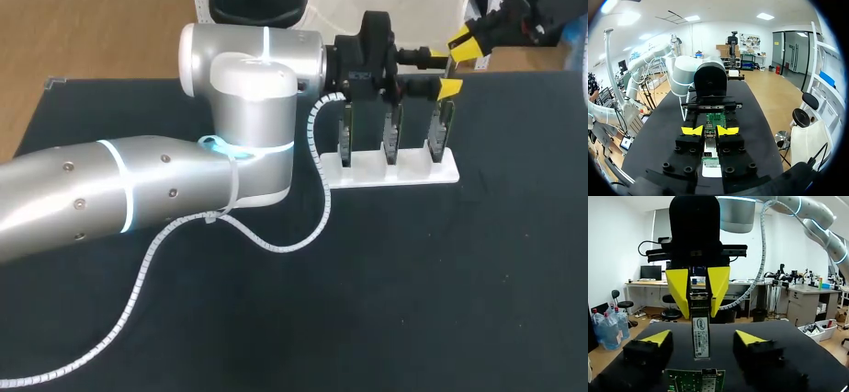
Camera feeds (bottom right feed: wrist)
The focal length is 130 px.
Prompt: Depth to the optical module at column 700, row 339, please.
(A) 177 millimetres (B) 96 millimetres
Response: B

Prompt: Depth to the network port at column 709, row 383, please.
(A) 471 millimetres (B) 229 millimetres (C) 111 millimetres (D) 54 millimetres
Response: C

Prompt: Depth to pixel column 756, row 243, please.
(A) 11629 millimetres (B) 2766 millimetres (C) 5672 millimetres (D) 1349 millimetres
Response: B

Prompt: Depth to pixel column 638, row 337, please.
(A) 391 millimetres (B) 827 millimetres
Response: A

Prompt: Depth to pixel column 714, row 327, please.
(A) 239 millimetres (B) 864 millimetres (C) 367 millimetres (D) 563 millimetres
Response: D

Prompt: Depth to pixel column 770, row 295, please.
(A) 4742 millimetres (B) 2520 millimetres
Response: B

